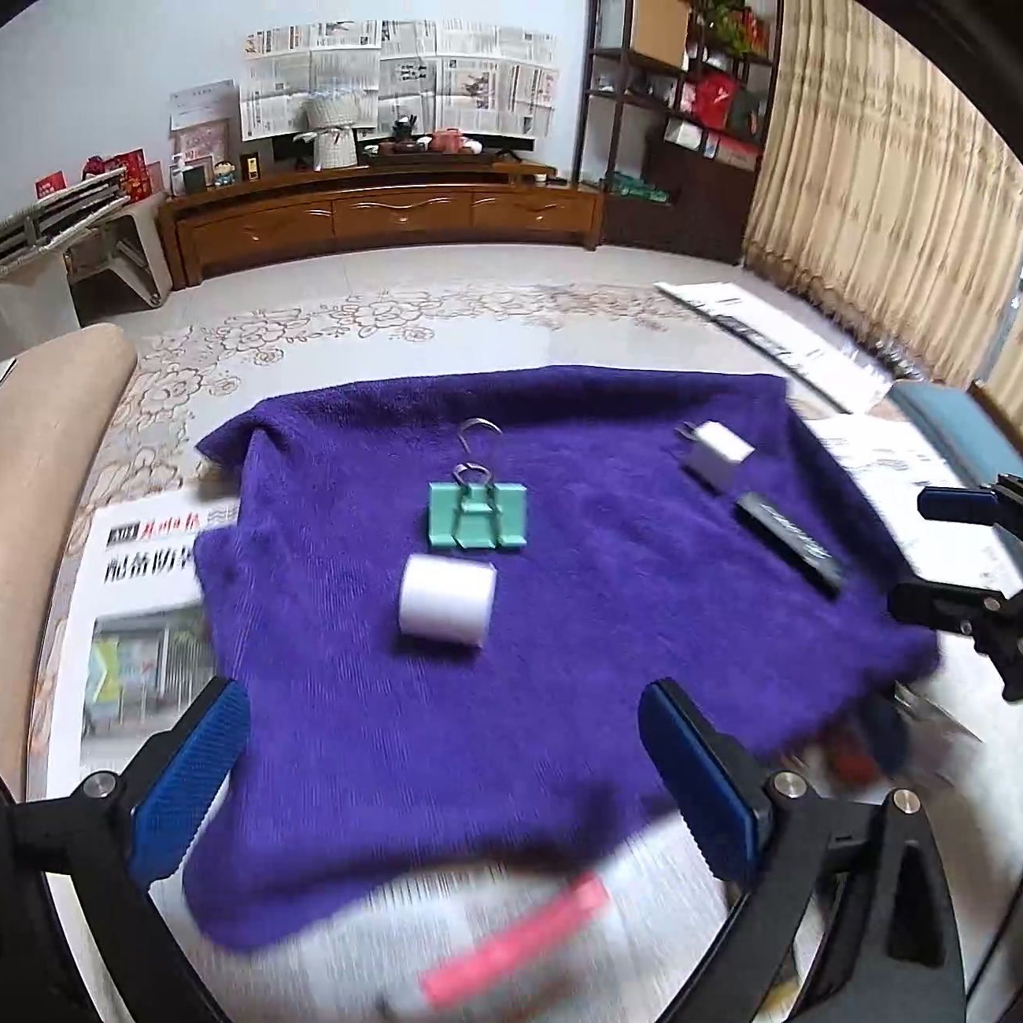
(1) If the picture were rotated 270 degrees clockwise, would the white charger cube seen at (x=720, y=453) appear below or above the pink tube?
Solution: Above.
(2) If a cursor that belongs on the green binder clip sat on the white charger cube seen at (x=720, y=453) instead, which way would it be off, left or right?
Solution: Right.
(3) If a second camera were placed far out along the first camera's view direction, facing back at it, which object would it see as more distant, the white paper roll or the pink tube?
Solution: The pink tube.
